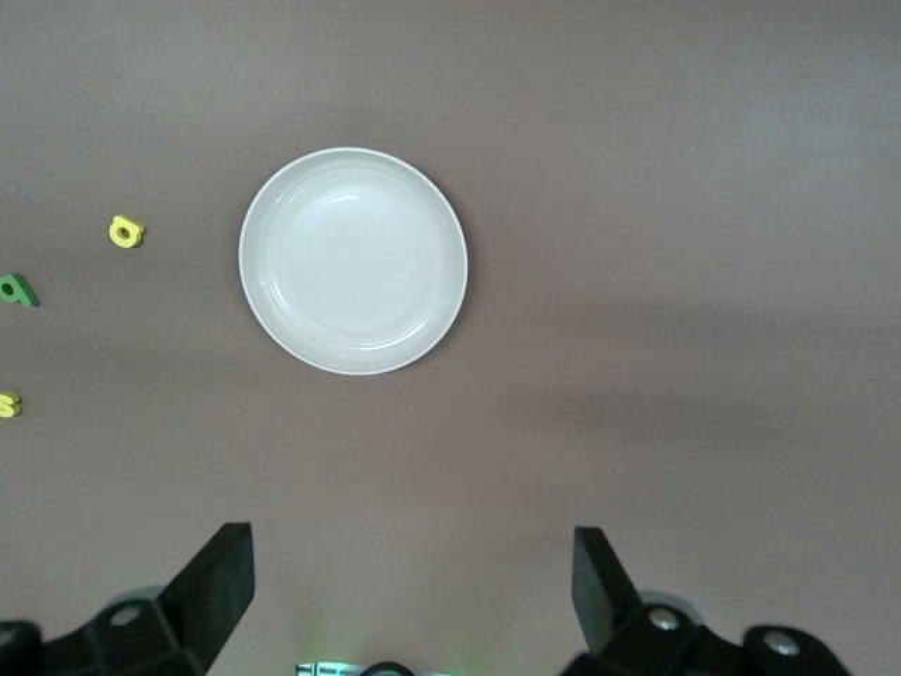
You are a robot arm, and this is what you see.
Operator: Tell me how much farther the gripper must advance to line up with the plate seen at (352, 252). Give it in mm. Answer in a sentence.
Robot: To be level with the plate seen at (352, 252), the gripper must still advance 338 mm.
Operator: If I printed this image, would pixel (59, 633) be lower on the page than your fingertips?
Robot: Yes.
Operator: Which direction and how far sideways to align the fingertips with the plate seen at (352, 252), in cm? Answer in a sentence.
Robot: Seen from the wrist camera, the plate seen at (352, 252) is offset from the fingertips by 7.7 cm to the left.
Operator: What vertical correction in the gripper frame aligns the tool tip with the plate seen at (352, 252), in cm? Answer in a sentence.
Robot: The TCP, moving up or down in the gripper's own frame to center on the plate seen at (352, 252), needs to go 10.0 cm up.
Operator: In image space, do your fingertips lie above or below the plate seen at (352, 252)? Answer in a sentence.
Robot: In the picture, the fingertips are below the plate seen at (352, 252).
